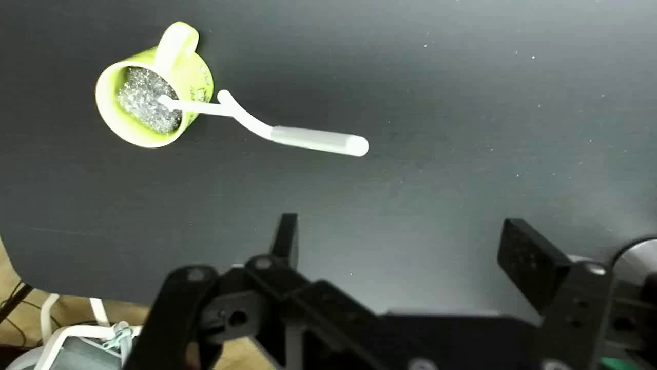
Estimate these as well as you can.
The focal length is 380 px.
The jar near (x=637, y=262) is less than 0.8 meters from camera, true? Yes
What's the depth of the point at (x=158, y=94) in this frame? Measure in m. 0.407
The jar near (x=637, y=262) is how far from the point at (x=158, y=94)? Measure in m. 0.663
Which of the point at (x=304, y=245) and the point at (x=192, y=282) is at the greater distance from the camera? point at (x=304, y=245)
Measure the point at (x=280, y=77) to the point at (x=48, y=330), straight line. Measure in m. 1.579
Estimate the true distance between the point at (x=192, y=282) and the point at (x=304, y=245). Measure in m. 0.475
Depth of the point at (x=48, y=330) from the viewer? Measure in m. 1.443
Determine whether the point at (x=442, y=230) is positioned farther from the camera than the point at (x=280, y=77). Yes
